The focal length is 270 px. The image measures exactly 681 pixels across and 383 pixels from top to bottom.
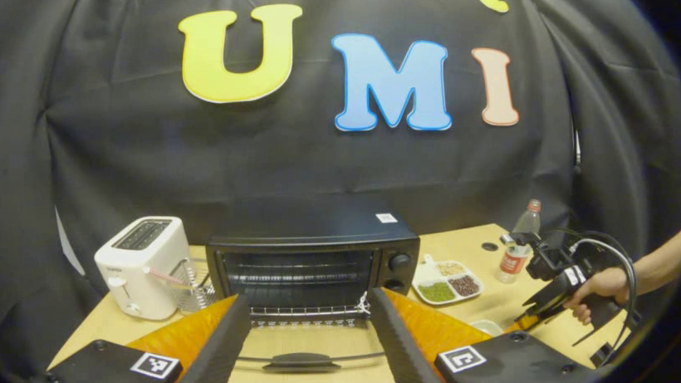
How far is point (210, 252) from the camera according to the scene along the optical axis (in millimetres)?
382

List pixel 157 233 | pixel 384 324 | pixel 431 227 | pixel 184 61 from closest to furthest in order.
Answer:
1. pixel 384 324
2. pixel 157 233
3. pixel 184 61
4. pixel 431 227

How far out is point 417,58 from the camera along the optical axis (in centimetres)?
65.7

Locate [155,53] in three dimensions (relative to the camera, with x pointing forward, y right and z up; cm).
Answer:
(51.1, -50.3, 44.1)

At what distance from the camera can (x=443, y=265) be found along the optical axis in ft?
2.10

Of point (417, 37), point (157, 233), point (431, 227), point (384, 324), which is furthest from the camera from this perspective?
point (431, 227)

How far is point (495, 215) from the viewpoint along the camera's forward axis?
89.6 cm

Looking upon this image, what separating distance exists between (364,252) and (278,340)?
0.795 feet

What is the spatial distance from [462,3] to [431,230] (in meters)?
0.90

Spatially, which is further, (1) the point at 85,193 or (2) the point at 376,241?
(1) the point at 85,193

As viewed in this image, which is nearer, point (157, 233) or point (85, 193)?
point (157, 233)

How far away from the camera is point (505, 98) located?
2.449 feet

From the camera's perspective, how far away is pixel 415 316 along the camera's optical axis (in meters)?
0.12

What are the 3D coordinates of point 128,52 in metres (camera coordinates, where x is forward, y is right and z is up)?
(0.483, -0.604, 0.464)

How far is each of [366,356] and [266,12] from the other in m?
0.91

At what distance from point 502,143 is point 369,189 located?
522 mm

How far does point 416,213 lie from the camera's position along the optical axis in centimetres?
82.3

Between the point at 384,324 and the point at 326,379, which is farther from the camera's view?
the point at 326,379

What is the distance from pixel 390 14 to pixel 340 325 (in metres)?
0.89

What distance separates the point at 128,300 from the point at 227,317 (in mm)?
450

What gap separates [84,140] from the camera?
20.61 inches

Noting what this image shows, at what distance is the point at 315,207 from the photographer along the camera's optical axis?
0.57m

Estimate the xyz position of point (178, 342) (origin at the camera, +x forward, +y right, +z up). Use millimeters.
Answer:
(78, -64, -74)
